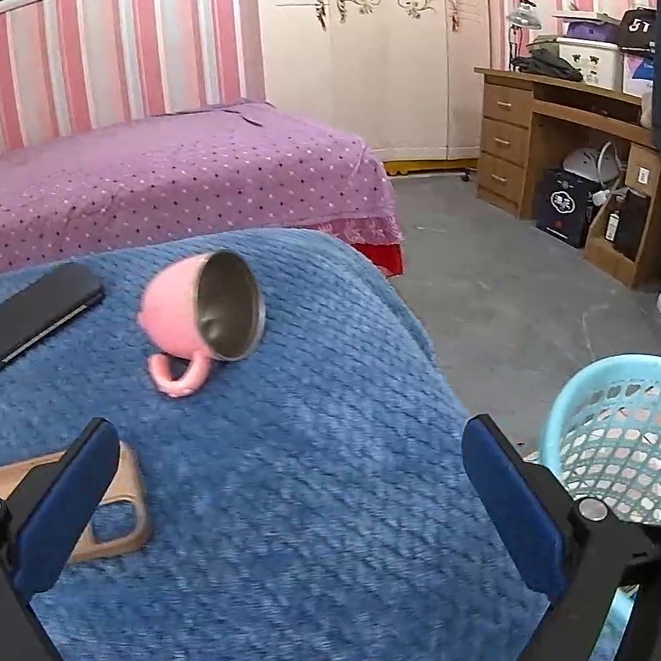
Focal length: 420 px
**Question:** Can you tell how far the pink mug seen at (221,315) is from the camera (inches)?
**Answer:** 13.1

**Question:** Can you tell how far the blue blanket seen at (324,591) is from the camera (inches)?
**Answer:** 6.1

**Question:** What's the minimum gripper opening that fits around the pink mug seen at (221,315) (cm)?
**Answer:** 9.0

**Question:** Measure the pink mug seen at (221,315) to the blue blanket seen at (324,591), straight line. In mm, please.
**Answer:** 226

